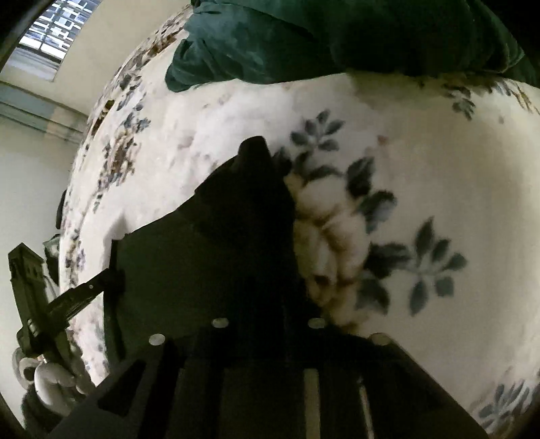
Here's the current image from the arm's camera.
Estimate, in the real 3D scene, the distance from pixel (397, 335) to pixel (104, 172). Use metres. 0.599 metres
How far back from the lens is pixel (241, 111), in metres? 0.213 metres
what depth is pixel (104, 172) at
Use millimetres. 377 millimetres
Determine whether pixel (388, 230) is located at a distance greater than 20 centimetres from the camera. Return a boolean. False
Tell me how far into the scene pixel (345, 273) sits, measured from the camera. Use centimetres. 14.5 centimetres
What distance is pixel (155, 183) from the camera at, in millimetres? 261 millimetres
